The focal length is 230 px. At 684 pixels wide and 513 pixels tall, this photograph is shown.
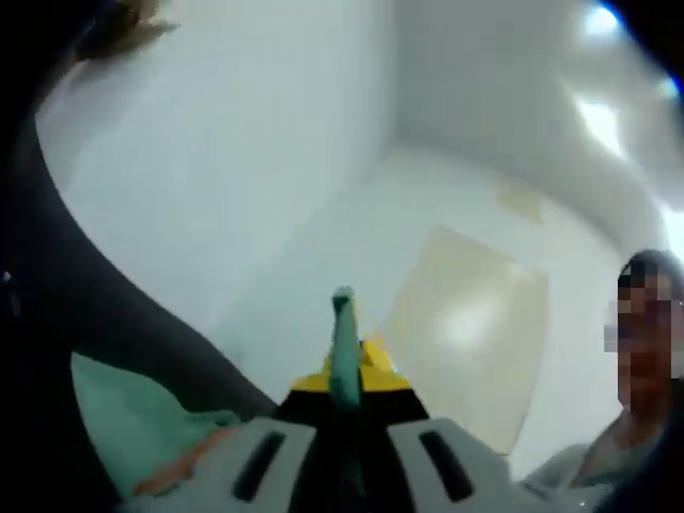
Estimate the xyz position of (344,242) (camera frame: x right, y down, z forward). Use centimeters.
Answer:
(-3.1, -7.0, 90.9)

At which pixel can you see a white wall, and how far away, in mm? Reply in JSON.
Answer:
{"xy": [234, 161], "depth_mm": 550}

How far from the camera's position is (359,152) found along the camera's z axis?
1.135m

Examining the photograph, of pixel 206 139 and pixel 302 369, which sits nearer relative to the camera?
pixel 206 139

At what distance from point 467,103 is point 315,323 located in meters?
1.487

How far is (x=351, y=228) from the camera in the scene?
0.949 metres

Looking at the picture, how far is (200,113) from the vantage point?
37.8 centimetres

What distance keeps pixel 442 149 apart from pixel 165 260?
1.651 meters

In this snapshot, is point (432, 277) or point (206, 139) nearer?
point (206, 139)

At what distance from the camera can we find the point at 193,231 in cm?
52.1

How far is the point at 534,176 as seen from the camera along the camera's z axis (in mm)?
1089

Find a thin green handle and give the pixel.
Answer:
(344, 346)

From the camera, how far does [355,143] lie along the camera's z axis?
1.063m

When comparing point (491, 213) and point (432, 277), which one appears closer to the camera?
point (432, 277)

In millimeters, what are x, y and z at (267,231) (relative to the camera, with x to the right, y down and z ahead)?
(-318, -106, 801)

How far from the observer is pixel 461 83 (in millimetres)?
939

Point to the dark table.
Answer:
[74, 311]

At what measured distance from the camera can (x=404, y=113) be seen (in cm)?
129.7

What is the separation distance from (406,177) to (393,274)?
618mm

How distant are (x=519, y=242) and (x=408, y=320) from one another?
0.706m
